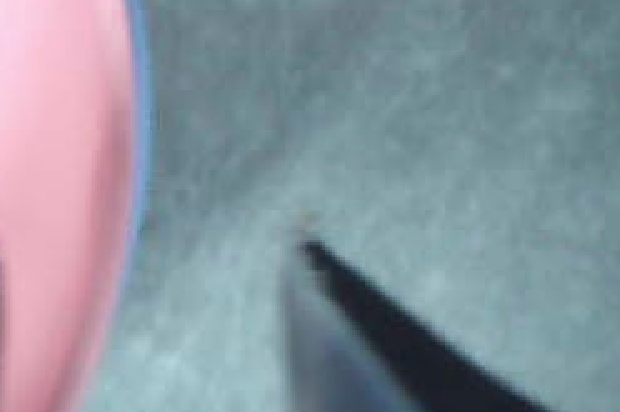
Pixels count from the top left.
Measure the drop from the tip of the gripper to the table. Approx. 8.0 cm.
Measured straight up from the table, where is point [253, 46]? Approx. 0.0 cm.
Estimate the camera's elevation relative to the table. Approx. 21.2 cm.
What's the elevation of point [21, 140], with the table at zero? Approx. 4.0 cm.
